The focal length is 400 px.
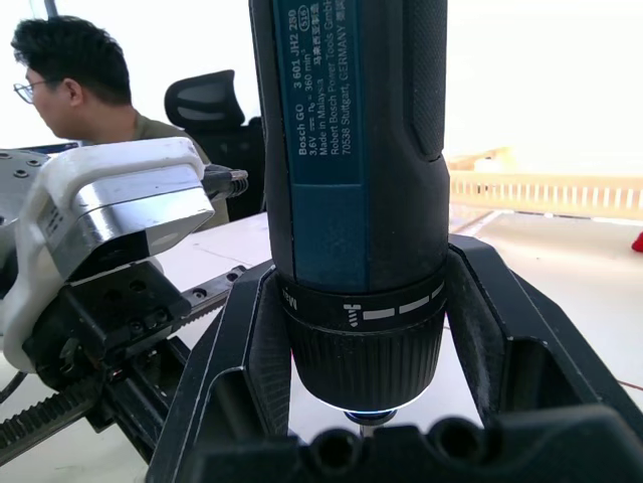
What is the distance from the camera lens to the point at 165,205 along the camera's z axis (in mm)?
100

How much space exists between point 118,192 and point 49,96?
960 millimetres

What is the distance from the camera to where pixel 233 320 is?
72 mm

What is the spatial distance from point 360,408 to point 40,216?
0.091 metres

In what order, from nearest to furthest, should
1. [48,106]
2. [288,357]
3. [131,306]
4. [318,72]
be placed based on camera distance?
1. [318,72]
2. [288,357]
3. [131,306]
4. [48,106]

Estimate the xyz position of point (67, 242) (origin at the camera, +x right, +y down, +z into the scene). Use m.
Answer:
(-0.063, 0.000, 0.095)

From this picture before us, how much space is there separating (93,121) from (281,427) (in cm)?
99.1

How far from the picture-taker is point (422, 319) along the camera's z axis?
0.260 ft

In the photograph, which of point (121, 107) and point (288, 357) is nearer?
point (288, 357)

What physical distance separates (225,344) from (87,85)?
0.978 meters

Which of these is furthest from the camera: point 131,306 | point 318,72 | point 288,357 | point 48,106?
point 48,106

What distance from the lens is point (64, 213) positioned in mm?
92

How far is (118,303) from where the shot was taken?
0.118 metres

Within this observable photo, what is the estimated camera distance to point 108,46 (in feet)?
2.741

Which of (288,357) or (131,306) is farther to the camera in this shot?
(131,306)

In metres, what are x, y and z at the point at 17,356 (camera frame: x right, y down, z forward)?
(-0.101, 0.038, 0.126)

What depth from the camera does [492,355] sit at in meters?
0.064

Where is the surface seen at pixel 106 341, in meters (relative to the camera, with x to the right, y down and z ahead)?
(-0.061, 0.028, 0.108)

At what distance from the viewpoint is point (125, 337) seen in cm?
11.3

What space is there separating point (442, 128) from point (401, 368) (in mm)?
50

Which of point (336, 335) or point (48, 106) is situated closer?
point (336, 335)

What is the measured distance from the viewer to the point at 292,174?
7.0cm

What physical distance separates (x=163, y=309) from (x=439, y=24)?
111 mm
